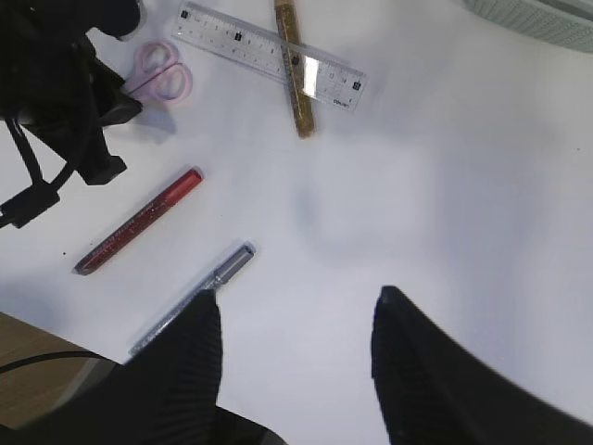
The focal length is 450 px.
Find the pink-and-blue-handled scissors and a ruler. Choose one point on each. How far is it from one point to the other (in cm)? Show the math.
Pink-and-blue-handled scissors: at (161, 79), depth ≈ 36.3 cm
Ruler: at (208, 30), depth ≈ 35.5 cm
Difference across the image ≈ 5.3 cm
Depth difference = 36.3 − 35.5 = 0.8 cm
Distance = √(difference across the image² + depth difference²) = √(5.3² + 0.8²) = 5.4 cm
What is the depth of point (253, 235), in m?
0.358
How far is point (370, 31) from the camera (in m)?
0.337
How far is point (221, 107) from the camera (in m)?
0.358
